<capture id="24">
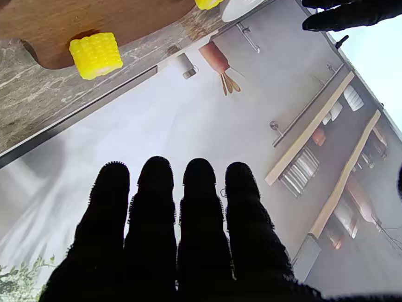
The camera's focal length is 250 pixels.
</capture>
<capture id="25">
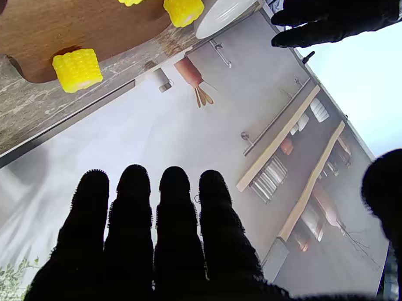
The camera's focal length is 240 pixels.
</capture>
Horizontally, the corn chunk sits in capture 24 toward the left.
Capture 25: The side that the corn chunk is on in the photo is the left.
